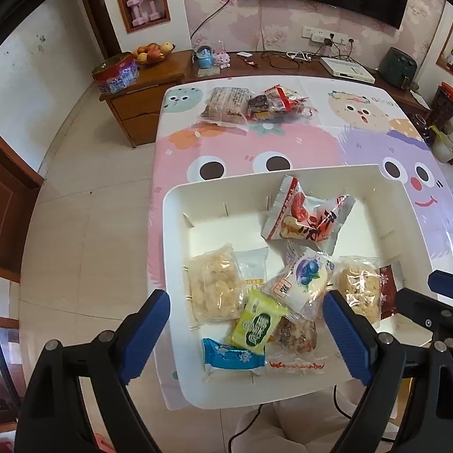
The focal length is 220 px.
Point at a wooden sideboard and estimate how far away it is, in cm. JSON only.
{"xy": [146, 92], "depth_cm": 84.9}
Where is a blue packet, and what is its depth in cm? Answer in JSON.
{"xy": [232, 359], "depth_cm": 22.5}
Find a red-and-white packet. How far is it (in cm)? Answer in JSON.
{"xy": [307, 218], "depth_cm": 24.7}
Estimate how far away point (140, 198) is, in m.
1.09
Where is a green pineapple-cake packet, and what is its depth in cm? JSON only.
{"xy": [257, 326], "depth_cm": 22.3}
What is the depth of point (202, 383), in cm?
20.7
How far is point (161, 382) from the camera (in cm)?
23.6
